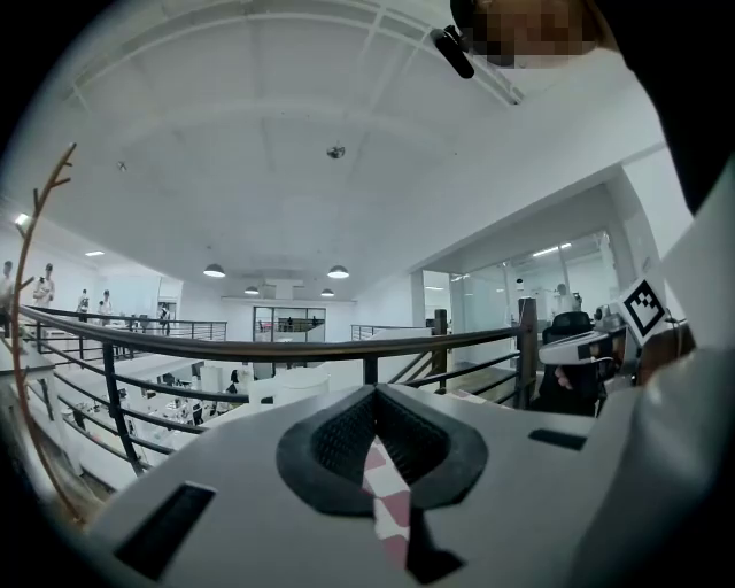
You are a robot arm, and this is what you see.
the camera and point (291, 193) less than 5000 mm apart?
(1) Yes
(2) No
(1) Yes
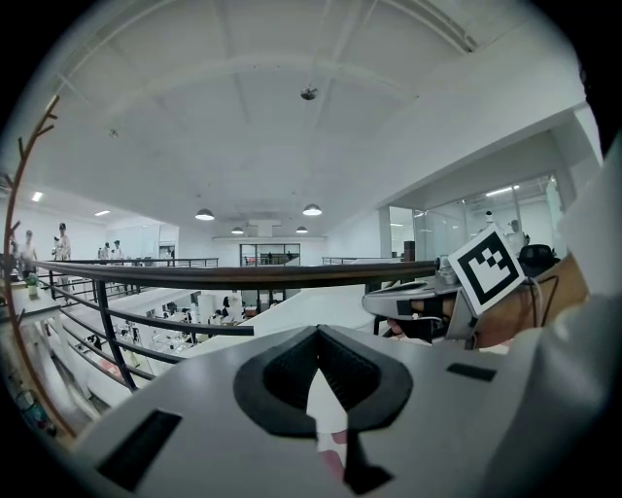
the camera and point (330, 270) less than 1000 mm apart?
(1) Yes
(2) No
(1) Yes
